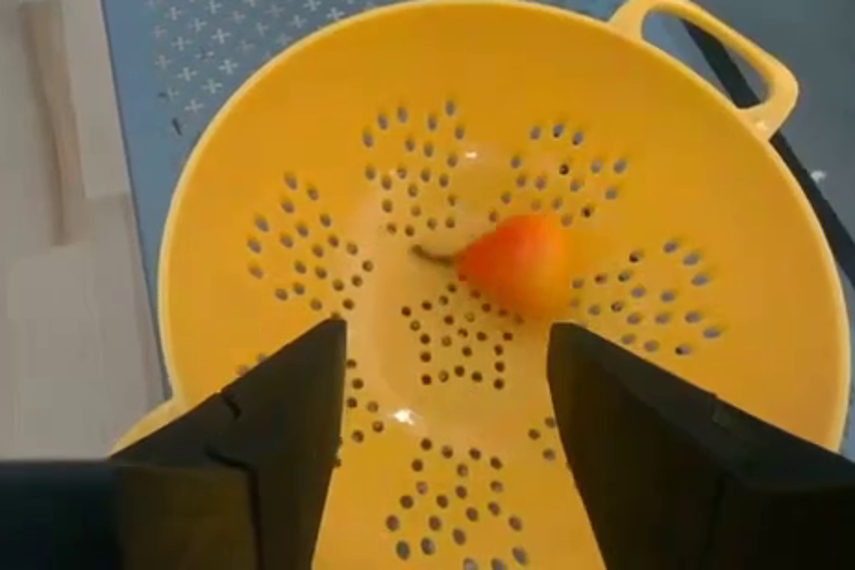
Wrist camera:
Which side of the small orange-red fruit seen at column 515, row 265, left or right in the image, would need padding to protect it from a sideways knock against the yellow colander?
Left.
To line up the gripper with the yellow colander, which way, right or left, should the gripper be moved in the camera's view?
Left.
